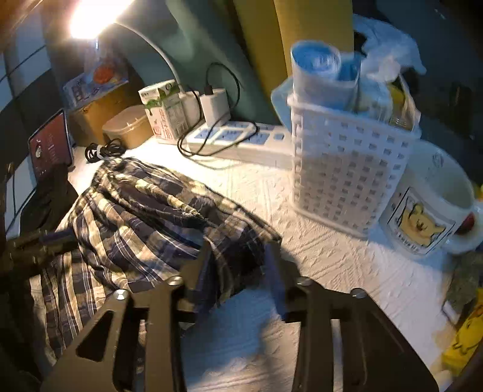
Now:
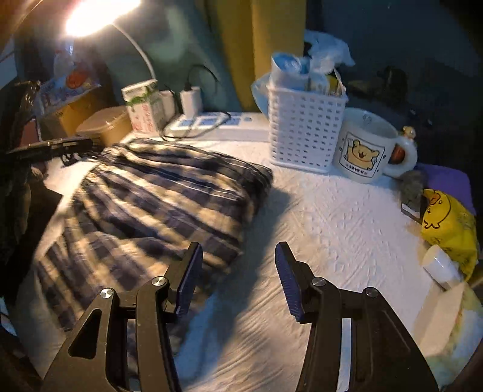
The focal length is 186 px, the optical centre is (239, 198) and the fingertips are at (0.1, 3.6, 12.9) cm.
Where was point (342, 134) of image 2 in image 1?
[400, 188]
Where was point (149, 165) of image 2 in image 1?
[128, 205]
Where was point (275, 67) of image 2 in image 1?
[296, 66]
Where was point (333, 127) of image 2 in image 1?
[388, 179]
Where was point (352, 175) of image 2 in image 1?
[399, 247]
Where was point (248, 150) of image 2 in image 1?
[270, 181]
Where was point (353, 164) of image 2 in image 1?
[405, 234]
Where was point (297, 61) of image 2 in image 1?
[336, 58]
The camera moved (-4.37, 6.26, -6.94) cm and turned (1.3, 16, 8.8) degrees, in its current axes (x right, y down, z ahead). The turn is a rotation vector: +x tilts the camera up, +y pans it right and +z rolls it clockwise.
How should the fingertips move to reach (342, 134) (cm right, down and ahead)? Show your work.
Match in image 1: (400, 188)
Lens distortion: too large to triangulate
Depth ≈ 21.6 cm
Right of the camera ≈ 14.1 cm
Down from the camera ≈ -8.7 cm
Offset = (right, down, depth) − fingertips = (14.1, -8.7, 21.6) − (0.1, 3.6, 12.9) = (14.0, -12.3, 8.7) cm
Between the fingers? no
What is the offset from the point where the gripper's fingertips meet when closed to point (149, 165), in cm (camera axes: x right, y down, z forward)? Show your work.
Match in image 1: (128, 205)
Lens distortion: significant, but it mostly cancels in the depth
Without the rotation = (128, 205) rotated by (-1.3, -16, -8.8) degrees = (44, 237)
Shift in x = 44 − 149 = -105 px
Pixels from centre = 44 − 239 = -195 px
Depth = (focal length × move right − pixels from centre × move ahead) ÷ shift = (186 × (-4.37) − (-195) × (-6.94)) ÷ (-105) = (-812.82 − 1353.3) ÷ (-105) = -2166.12 ÷ (-105) = 20.6 cm
Right of the camera ≈ -10.9 cm
Down from the camera ≈ -4.0 cm
Offset = (right, down, depth) − fingertips = (-10.9, -4.0, 20.6) − (0.1, 3.6, 12.9) = (-11.0, -7.6, 7.7) cm
Between the fingers? no
